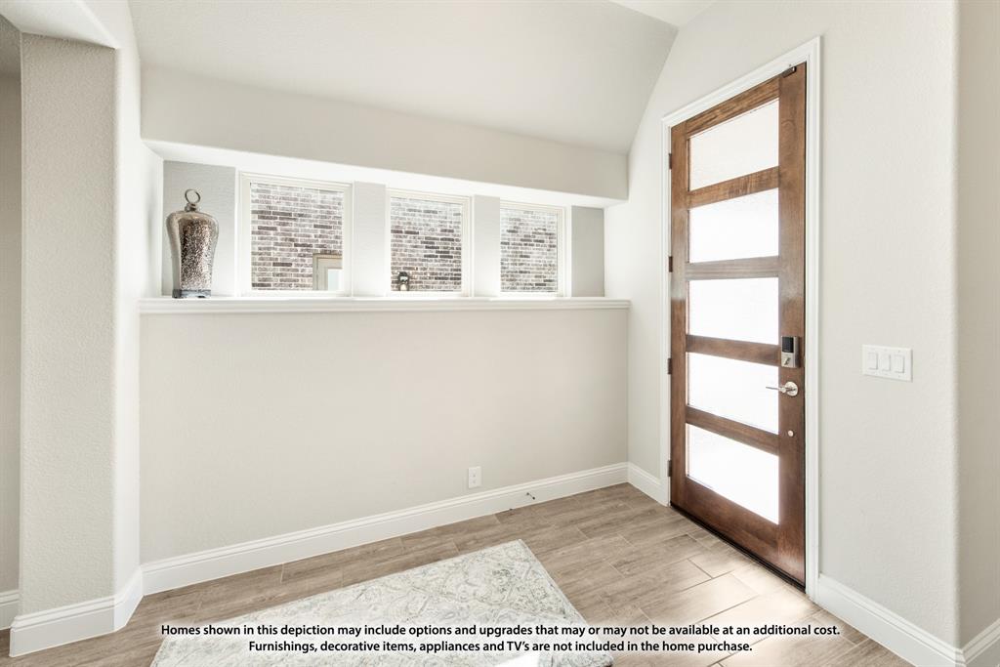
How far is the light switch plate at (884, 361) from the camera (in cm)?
156.9
